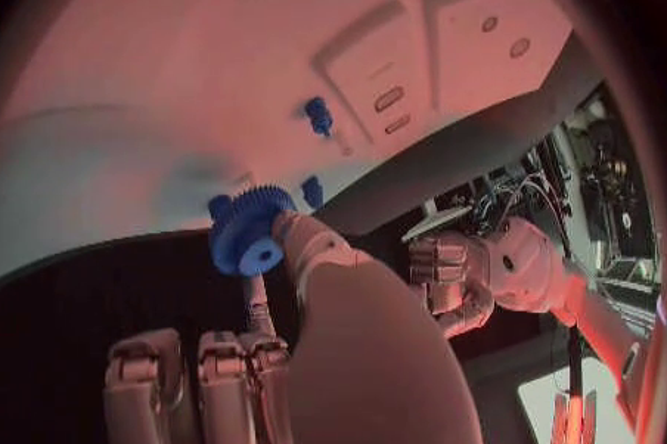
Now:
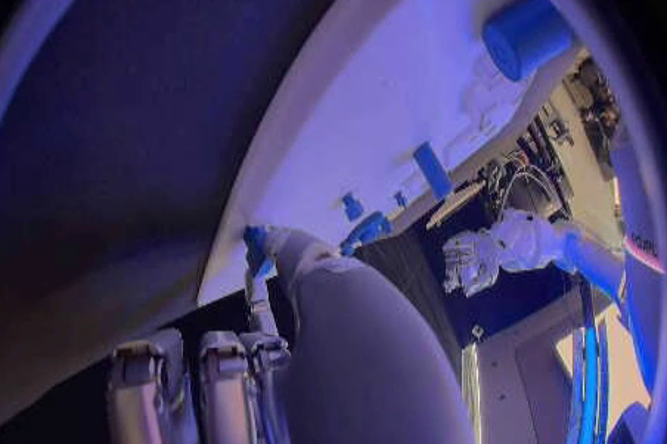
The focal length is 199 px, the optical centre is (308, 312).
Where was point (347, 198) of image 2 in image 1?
moved
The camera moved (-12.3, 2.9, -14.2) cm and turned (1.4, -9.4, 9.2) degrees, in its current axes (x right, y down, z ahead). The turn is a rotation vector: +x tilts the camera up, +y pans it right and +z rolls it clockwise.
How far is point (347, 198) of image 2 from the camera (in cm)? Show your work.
In image 1: it moved, so can't triangulate
Depth by eye ~ 13.2 cm
